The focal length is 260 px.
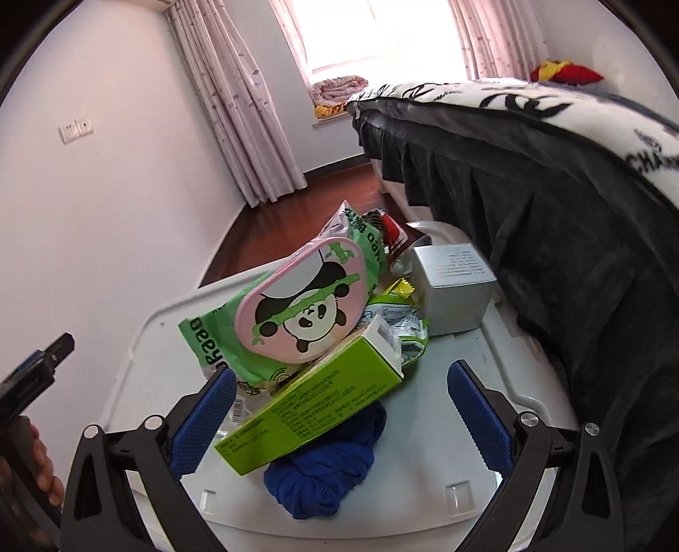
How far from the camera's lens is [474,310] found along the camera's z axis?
209 mm

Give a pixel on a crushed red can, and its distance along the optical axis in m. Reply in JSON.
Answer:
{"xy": [392, 236], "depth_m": 0.250}

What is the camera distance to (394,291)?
8.35 inches

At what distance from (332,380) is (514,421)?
0.085 m

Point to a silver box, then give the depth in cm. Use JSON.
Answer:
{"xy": [454, 284], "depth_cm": 19.1}

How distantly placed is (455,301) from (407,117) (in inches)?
15.56

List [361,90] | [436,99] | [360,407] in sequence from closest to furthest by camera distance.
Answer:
[360,407]
[436,99]
[361,90]

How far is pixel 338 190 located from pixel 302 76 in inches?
37.08

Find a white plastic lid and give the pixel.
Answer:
[462, 429]

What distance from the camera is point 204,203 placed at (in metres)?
1.256

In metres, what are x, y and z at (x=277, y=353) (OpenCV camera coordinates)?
(-0.044, 0.041, 0.173)

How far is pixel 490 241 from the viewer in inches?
10.30

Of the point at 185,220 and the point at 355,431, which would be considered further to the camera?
the point at 185,220

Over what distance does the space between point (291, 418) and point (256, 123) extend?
188.8cm

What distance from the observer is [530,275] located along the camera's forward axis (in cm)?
19.7

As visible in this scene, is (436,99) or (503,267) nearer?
(503,267)

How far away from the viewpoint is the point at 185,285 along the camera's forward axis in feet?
3.225

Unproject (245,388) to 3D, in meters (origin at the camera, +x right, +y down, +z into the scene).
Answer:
(-0.074, 0.073, 0.182)

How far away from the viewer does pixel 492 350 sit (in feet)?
0.672

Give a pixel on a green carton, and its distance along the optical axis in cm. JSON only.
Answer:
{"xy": [310, 415], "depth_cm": 12.7}

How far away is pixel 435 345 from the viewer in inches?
9.12

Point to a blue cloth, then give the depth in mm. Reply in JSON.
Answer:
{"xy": [326, 471], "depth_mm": 135}

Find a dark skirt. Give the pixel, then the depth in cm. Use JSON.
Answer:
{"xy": [551, 221], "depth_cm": 14.8}
